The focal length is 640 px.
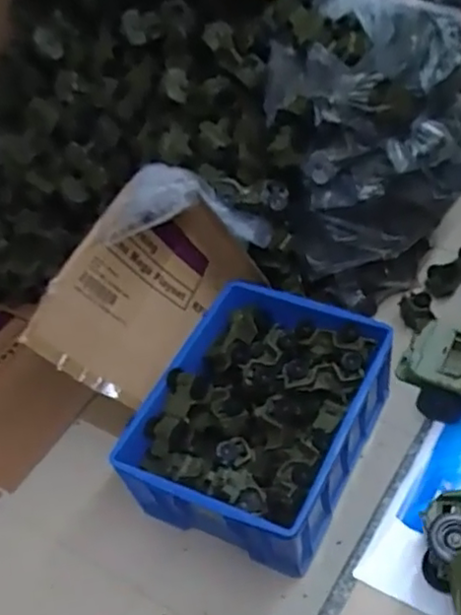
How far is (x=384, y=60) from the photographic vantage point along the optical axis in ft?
4.378

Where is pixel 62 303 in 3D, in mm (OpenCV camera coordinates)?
(-316, 2, 1294)

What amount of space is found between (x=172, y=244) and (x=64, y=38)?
0.697 metres

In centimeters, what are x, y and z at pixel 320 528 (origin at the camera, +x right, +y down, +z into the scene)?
(18.8, 46.3, 126.2)

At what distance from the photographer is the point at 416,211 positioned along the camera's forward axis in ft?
4.878

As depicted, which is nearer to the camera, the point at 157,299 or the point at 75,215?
the point at 157,299

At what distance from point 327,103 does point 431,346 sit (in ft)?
2.723

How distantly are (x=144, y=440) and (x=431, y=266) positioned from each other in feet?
2.903

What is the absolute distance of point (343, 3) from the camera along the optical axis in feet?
4.889

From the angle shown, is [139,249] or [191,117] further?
[191,117]

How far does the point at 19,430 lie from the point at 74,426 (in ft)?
0.493

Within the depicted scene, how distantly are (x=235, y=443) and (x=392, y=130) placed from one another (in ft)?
2.413

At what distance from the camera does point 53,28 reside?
182.4 centimetres

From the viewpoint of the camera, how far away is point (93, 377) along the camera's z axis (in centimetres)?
128.6

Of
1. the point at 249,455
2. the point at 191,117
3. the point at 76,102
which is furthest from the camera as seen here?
the point at 76,102

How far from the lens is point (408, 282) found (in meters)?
1.660

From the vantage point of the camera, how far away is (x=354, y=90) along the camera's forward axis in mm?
1303

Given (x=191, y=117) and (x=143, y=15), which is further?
(x=143, y=15)

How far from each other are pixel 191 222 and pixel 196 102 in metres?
0.299

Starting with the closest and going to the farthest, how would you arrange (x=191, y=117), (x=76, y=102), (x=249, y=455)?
(x=249, y=455), (x=191, y=117), (x=76, y=102)

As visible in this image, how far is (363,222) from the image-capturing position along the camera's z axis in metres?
1.501

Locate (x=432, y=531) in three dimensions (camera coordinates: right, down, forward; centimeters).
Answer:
(16.4, 18.1, 47.8)

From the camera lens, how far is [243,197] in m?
1.416
